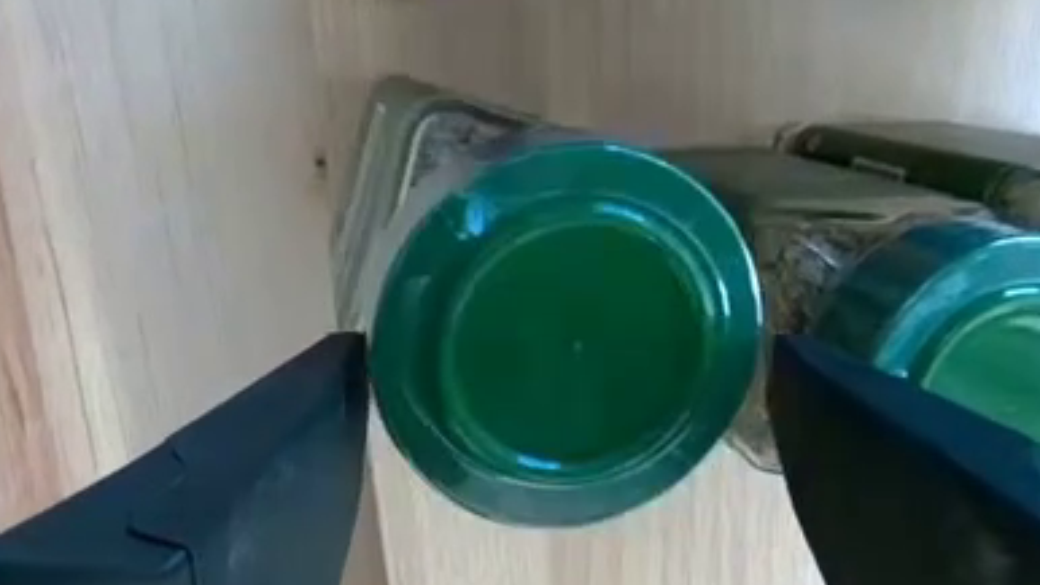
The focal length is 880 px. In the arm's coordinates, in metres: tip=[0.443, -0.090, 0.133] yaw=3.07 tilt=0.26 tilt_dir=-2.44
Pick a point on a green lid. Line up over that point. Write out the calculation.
Green lid: pixel (561, 365)
Spot straight below the gripper: (575, 365)
Offset right in the picture ≈ -0.004 m
Offset up in the picture ≈ 0.004 m
Picture right, in the arm's axes = (cos(yaw), sin(yaw)) = (cos(3.07), sin(3.07)) = (-0.997, 0.072)
Picture up, in the arm's axes = (-sin(yaw), cos(yaw)) = (-0.072, -0.997)
Move = offset right * picture right + offset up * picture up = -0.004 * (-0.997, 0.072) + 0.004 * (-0.072, -0.997) = (0.004, -0.004) m
New position = tip + move = (0.443, -0.090) + (0.004, -0.004) = (0.447, -0.094) m
Distance to move = sqrt(0.004^2 + (-0.004)^2) = 0.006 m
Lined up to begin with (within 0.02 m)? 0.006 < 0.02, so yes
